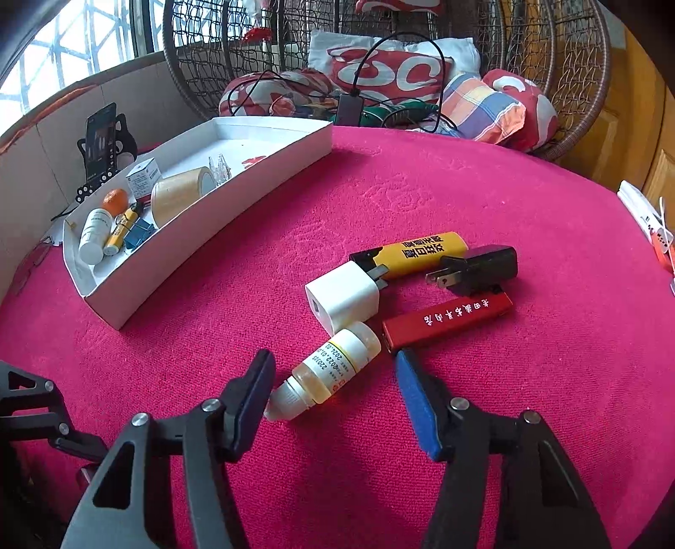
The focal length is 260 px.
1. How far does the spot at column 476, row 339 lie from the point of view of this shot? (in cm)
Approximately 12.7 cm.
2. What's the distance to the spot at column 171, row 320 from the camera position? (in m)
About 0.149 m from the camera.
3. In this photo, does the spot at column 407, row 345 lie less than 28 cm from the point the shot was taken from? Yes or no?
yes
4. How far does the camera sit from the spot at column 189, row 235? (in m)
About 0.175 m.
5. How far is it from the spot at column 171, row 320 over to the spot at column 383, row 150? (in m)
Estimated: 0.291 m.
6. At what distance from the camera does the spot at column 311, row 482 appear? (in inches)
It's 3.5 in away.
